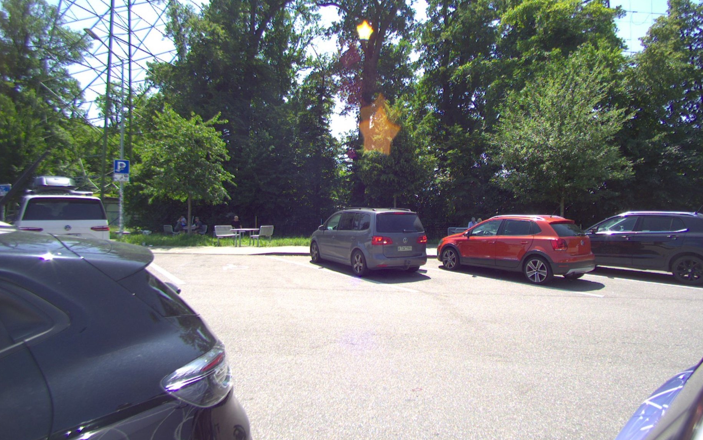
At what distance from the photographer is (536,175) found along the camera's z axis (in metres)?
17.5

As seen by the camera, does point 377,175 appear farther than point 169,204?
No

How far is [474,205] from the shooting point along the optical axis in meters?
24.9

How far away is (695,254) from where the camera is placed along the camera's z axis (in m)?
8.40

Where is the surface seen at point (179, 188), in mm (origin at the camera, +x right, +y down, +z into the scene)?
(-7651, -1351, 16907)

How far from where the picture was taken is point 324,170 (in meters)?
31.2

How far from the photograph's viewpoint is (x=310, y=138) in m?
26.2

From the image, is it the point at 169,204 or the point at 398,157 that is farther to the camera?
the point at 169,204

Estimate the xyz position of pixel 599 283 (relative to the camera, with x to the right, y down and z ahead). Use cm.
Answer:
(535, 132, 824)

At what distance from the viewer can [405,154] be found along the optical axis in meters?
17.7

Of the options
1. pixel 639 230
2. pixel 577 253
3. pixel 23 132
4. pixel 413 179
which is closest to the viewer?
pixel 577 253

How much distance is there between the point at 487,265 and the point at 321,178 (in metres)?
19.5

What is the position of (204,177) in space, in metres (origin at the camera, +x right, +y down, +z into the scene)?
(-6.96, -1.91, 17.87)

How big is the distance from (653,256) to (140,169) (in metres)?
32.0

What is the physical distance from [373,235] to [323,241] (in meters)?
2.58

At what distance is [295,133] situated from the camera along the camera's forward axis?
27.6 metres

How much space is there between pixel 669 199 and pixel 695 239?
14.7 m

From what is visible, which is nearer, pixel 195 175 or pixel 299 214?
pixel 195 175

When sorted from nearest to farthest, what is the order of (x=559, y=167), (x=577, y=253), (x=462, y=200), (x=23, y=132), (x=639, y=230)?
1. (x=577, y=253)
2. (x=639, y=230)
3. (x=559, y=167)
4. (x=462, y=200)
5. (x=23, y=132)

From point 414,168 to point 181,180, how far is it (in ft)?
35.7

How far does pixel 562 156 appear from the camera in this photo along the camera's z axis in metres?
16.8

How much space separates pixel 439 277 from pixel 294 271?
3.61 meters

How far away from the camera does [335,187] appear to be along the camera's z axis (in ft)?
89.8
